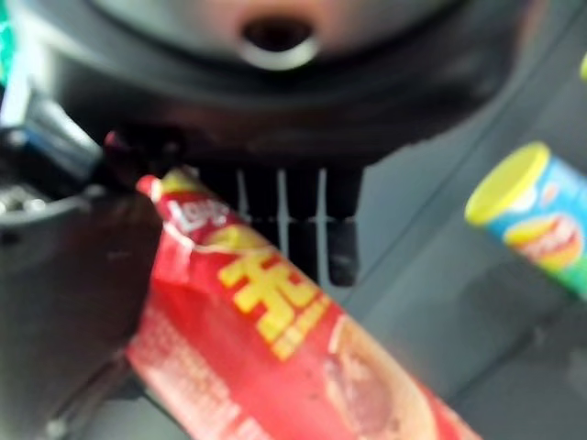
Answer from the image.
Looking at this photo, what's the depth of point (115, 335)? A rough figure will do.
0.07 m, roughly.
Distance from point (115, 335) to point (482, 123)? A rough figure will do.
Approximately 0.42 m.
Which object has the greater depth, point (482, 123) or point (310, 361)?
Probably point (482, 123).
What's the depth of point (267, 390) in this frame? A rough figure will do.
The camera is 0.08 m from point (267, 390).
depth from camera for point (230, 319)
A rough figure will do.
Approximately 0.08 m.
